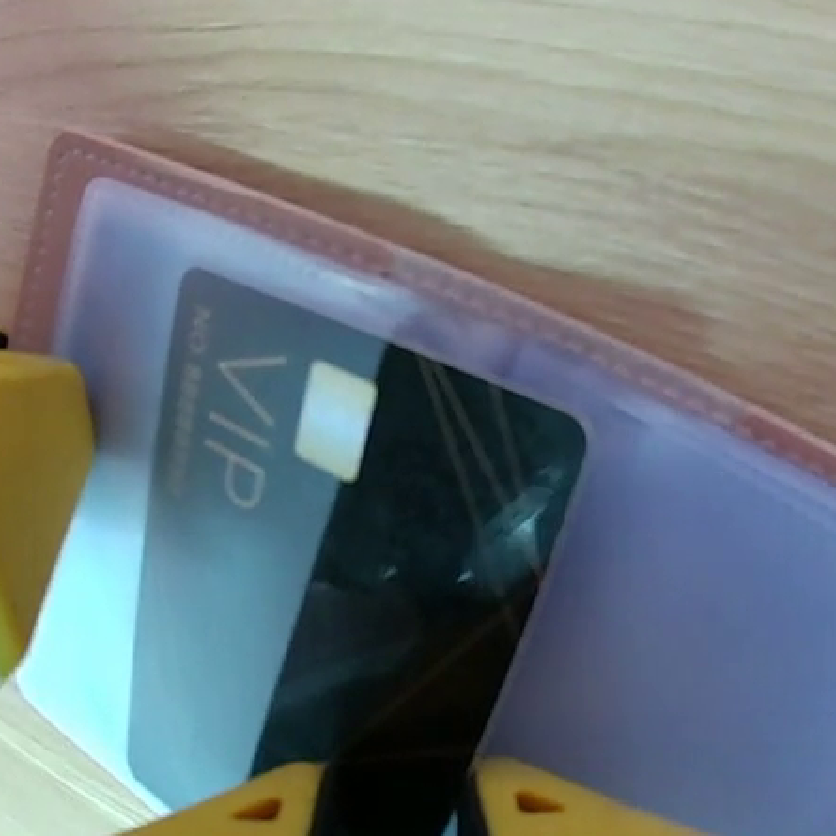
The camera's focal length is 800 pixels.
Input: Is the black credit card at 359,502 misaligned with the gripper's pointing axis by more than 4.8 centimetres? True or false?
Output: false
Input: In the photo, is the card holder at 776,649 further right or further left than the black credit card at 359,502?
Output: right
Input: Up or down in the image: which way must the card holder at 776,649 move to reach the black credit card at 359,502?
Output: up
